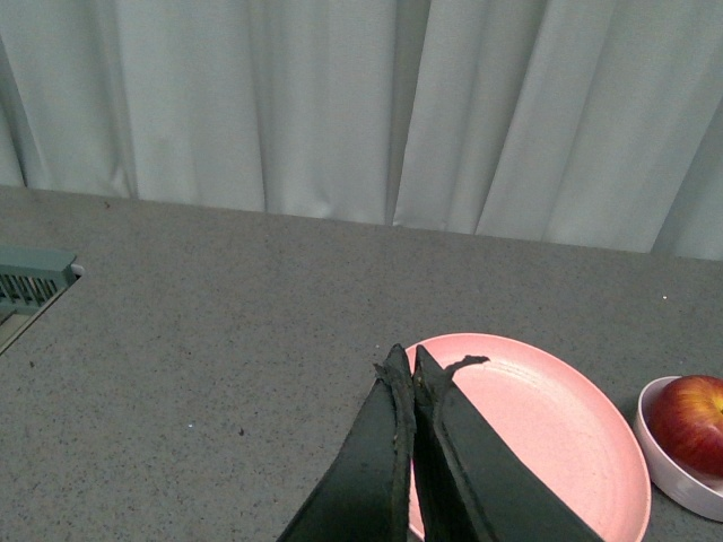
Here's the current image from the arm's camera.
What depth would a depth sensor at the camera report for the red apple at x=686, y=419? 0.350 m.
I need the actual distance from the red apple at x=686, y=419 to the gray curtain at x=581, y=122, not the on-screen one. 0.389 m.
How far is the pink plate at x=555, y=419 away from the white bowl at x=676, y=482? 0.096 m.
